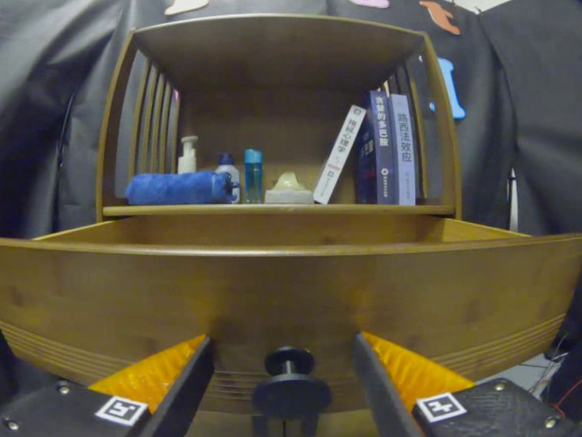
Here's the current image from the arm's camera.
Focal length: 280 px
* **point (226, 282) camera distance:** 14 centimeters.
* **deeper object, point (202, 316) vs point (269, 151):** Point (269, 151).
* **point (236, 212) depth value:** 37 centimeters.
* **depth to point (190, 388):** 9 centimeters.
